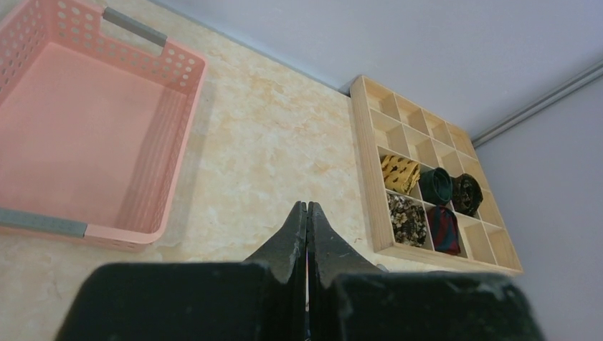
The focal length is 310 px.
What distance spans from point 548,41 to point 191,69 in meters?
0.782

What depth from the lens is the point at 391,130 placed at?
77.7cm

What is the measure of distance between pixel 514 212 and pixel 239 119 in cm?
78.6

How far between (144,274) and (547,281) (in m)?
0.967

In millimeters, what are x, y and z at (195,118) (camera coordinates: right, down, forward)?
(-171, -84, 503)

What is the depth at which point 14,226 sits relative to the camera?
0.258 metres

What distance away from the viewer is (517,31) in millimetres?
672

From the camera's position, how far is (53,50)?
42.5 cm

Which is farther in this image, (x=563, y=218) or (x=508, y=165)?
(x=508, y=165)

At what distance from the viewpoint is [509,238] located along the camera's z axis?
77.8 cm

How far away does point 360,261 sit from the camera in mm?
83

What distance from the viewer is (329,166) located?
24.33 inches

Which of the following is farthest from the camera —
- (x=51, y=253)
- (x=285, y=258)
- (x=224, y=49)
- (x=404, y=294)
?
(x=224, y=49)

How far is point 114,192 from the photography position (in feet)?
1.249

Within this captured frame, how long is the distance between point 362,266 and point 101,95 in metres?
0.478

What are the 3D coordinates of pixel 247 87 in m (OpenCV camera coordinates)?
(-0.105, -0.163, 0.604)

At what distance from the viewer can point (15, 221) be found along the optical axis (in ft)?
0.838

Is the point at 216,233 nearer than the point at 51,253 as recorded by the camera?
No

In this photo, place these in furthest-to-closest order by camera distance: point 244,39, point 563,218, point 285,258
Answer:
point 563,218 > point 244,39 > point 285,258

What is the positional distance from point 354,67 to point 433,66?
0.196 meters

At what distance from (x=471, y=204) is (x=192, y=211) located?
2.061ft

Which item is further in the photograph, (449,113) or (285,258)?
(449,113)

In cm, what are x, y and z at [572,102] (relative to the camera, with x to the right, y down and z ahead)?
(71.4, -18.0, 79.2)
